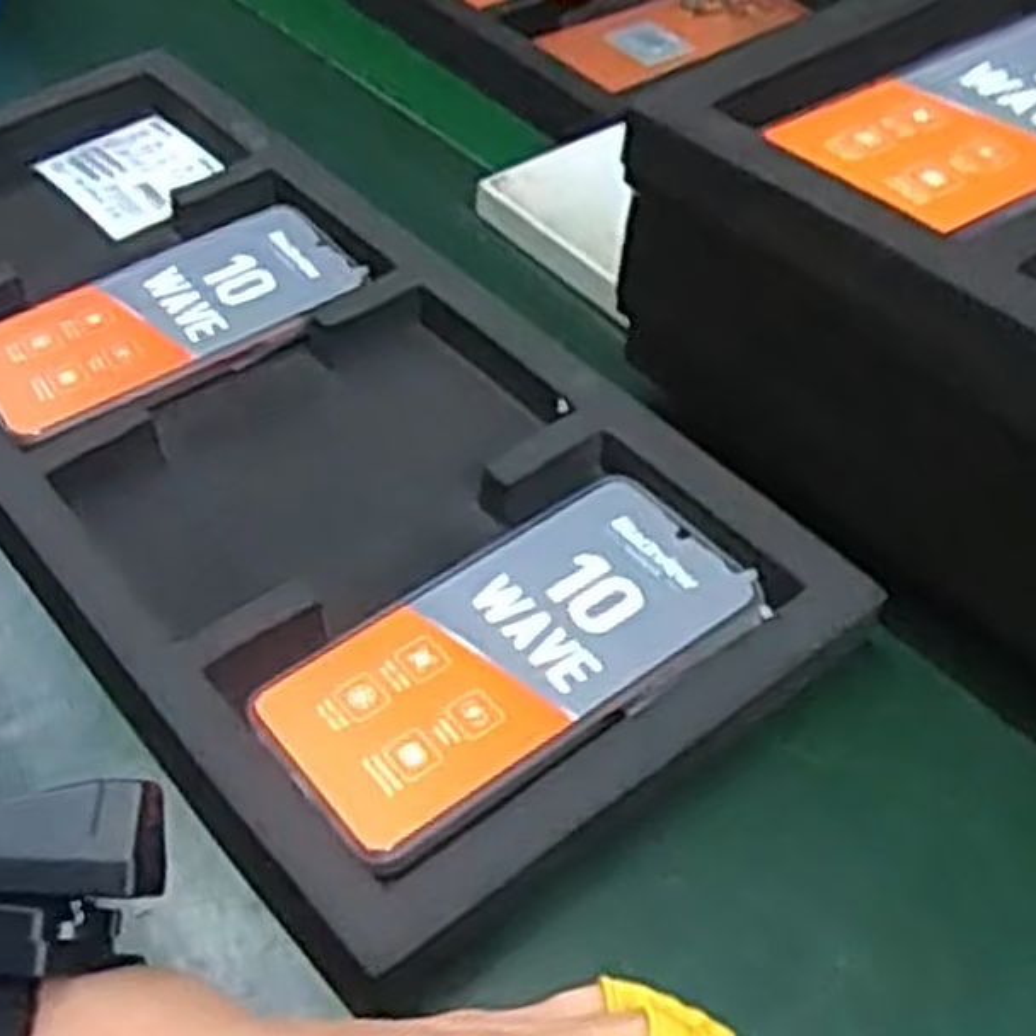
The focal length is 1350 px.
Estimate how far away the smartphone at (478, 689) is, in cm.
45.9
